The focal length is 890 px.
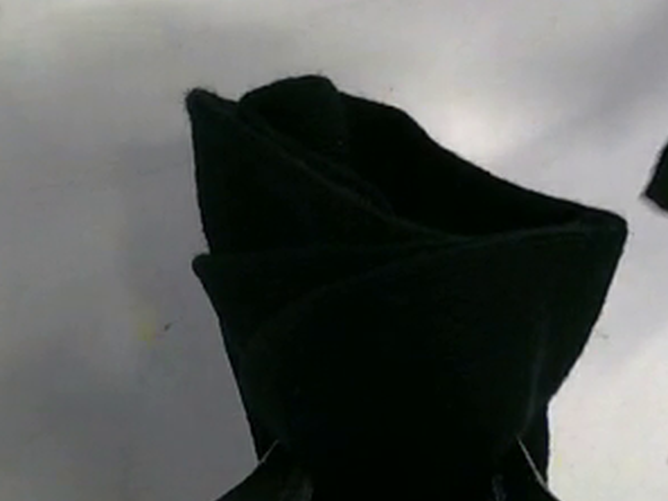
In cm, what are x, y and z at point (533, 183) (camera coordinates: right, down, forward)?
(5.6, -1.8, 24.3)

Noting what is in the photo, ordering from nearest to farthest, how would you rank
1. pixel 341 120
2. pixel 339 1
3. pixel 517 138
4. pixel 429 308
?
pixel 429 308 < pixel 341 120 < pixel 339 1 < pixel 517 138

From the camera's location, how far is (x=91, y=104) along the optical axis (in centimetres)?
17.2

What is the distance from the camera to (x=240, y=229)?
0.125 m

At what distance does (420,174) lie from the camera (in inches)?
5.31

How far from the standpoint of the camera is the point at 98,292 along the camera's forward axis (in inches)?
6.77

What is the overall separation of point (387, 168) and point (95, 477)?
0.084m

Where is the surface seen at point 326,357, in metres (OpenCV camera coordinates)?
(-0.001, 0.013, 0.109)

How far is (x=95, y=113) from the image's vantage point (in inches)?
6.79

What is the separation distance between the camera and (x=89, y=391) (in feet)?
0.559

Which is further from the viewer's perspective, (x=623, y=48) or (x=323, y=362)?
(x=623, y=48)

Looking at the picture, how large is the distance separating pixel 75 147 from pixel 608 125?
16.1cm

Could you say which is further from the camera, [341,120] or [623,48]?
[623,48]

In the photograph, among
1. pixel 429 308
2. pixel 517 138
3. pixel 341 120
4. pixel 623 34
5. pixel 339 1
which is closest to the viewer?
pixel 429 308

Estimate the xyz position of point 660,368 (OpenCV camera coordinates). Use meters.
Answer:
(0.108, 0.039, 0.280)

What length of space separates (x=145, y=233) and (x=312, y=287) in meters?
0.070

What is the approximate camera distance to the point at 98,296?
6.77 inches

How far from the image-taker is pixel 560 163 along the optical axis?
0.251m

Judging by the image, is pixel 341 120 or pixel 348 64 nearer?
pixel 341 120

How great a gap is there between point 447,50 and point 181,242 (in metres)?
0.088

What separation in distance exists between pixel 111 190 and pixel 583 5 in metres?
0.153

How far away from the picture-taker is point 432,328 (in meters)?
0.105

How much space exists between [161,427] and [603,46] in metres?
0.172
